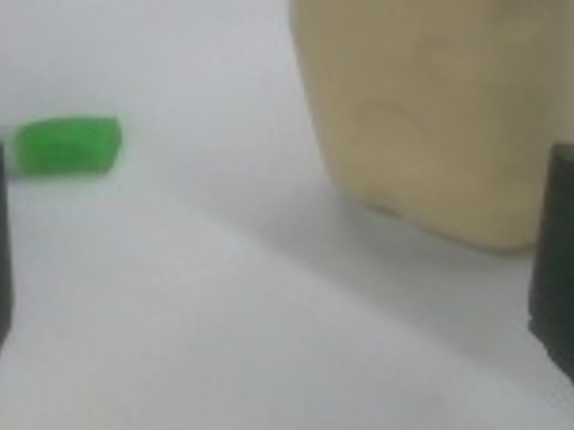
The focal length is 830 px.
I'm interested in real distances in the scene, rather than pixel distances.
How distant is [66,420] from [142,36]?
0.687ft

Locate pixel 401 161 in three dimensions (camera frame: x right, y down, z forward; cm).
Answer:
(3.4, -1.7, 25.9)

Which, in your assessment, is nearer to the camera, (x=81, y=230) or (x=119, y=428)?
(x=119, y=428)

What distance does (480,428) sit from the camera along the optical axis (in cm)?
23.5

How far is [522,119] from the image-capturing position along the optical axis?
0.224m

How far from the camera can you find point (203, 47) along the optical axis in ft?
1.259

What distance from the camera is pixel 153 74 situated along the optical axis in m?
0.376

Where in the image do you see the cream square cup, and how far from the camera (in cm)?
(465,17), 20.2 cm

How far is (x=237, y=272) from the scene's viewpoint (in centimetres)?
28.7

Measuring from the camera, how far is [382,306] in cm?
26.8

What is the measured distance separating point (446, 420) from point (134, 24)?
0.259 meters

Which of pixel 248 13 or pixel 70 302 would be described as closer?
pixel 70 302

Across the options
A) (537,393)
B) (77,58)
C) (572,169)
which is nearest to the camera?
(572,169)

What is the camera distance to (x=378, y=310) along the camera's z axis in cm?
26.7

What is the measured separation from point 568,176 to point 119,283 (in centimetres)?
21.9

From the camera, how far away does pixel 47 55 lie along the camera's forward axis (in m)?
0.406

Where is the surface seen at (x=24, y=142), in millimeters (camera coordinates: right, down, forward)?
(-111, -30, 338)

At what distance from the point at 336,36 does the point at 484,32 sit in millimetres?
46
